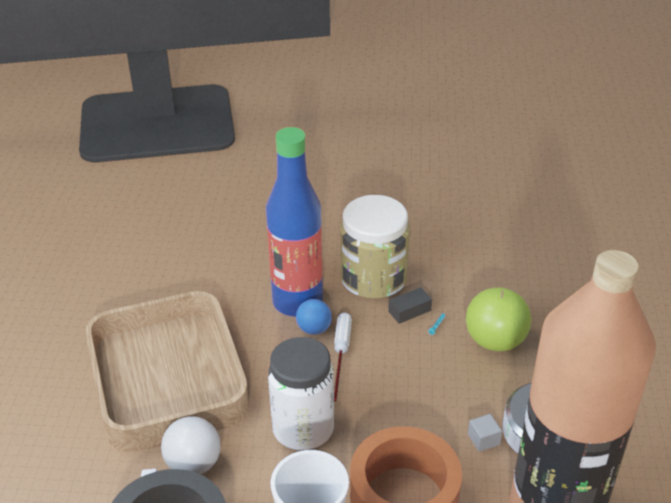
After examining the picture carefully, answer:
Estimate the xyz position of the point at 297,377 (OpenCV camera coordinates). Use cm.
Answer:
(-3.6, 11.8, 89.3)

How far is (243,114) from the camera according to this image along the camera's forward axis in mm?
1429

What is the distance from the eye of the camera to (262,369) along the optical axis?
1.044 m

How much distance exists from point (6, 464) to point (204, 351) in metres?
0.235

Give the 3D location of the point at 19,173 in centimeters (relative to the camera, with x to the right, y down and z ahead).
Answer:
(-43.6, -10.8, 132.0)

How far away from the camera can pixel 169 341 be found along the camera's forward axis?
42.22 inches

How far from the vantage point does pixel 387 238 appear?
3.501ft

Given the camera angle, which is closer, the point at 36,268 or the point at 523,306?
the point at 523,306

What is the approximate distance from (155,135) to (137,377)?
456 millimetres

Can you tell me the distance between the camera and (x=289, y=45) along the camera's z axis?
1586 mm

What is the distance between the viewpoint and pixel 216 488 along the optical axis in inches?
34.29

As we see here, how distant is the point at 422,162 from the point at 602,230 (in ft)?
0.875

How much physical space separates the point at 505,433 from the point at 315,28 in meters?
0.658

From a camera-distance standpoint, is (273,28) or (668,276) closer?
(668,276)

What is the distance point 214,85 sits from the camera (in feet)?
4.835

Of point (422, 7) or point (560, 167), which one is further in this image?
point (422, 7)

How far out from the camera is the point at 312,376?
35.19 inches
